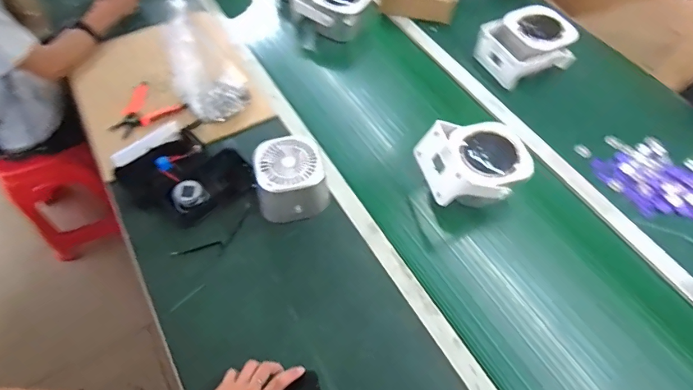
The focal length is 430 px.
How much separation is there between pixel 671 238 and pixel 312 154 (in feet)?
2.422

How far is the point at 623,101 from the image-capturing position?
1042 mm

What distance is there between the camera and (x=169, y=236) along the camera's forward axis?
0.819m

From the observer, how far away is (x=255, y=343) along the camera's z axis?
0.729 m

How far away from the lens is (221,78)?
1.021 m

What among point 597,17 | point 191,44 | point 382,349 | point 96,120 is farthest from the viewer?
point 597,17

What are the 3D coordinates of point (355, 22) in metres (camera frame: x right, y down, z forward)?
(0.022, -0.452, 1.140)

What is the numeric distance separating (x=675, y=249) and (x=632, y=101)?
36.7cm

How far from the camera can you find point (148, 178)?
85.0 centimetres

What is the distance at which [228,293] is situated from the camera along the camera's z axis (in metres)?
0.760

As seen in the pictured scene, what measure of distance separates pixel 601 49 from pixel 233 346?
3.587ft

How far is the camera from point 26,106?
3.656 ft

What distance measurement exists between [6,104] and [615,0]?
2594 millimetres

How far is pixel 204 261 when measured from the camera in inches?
31.46

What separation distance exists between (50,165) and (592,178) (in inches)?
56.08

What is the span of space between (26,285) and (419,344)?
1.417 m

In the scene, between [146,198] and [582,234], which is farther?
[582,234]

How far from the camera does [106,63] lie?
102.6 centimetres

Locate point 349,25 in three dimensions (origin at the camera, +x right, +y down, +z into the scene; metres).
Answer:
(0.007, -0.444, 1.136)

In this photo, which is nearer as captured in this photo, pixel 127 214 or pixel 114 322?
pixel 127 214

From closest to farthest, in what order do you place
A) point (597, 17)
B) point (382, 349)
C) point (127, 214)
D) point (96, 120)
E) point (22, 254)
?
point (382, 349)
point (127, 214)
point (96, 120)
point (22, 254)
point (597, 17)

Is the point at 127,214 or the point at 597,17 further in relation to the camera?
the point at 597,17

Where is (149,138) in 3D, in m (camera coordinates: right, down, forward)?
(-0.402, -0.115, 0.863)
